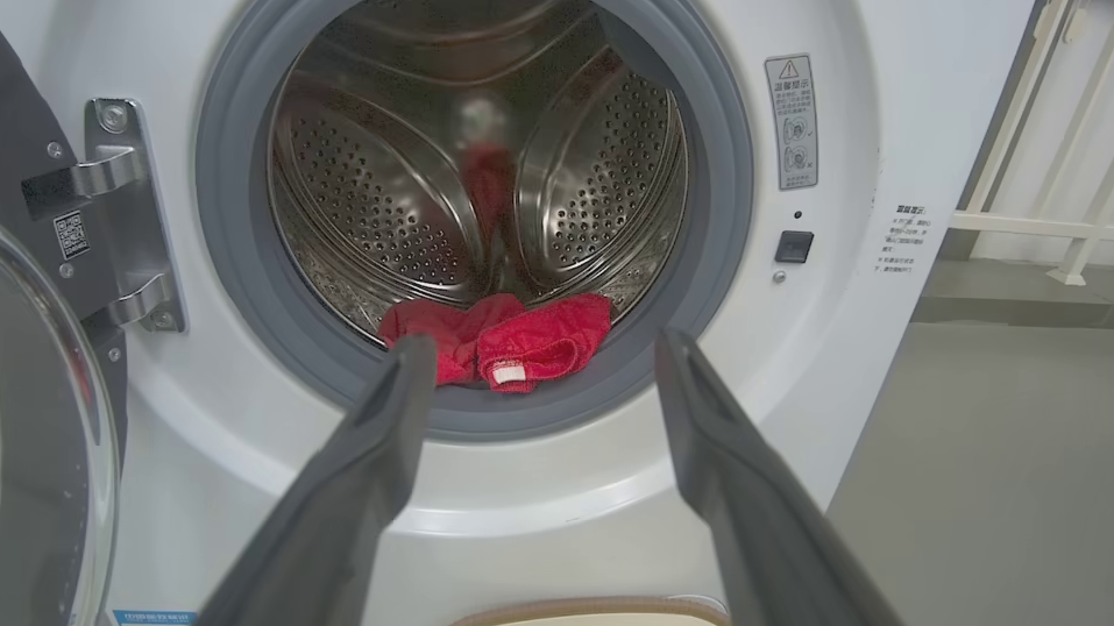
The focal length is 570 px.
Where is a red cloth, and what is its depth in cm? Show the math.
Location: (539, 346)
Opposite edges: (478, 371), (609, 319)
Size in pixels = √((609 - 478)² + (371 - 319)²) = 141 px
True size ≈ 12.0 cm
Depth = focal length · true size / size in pixels = 570 · 12.0 / 141 = 48.5 cm
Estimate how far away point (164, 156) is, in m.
0.32
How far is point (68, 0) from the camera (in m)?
0.26
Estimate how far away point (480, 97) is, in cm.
66.9
